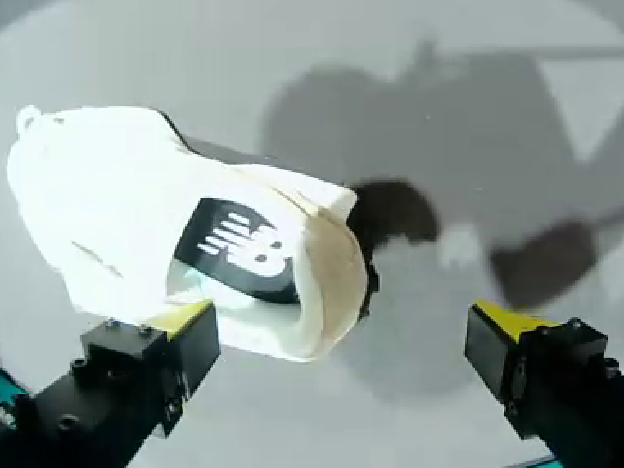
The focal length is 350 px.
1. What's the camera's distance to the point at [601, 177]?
The z-distance from the camera to the point at [601, 177] is 19.9 centimeters.
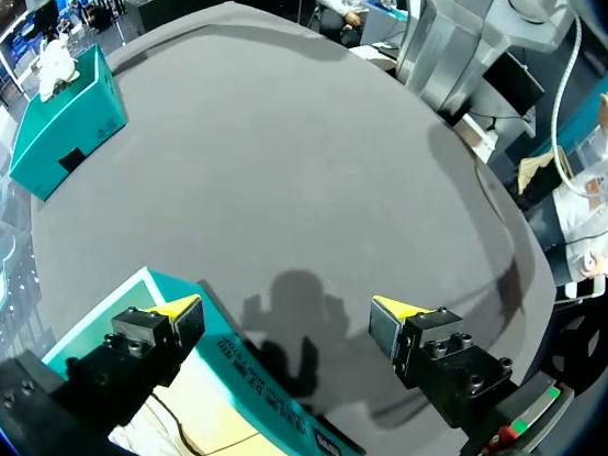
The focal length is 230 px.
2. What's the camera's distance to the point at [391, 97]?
The z-distance from the camera to the point at [391, 97] is 44.7 centimeters.
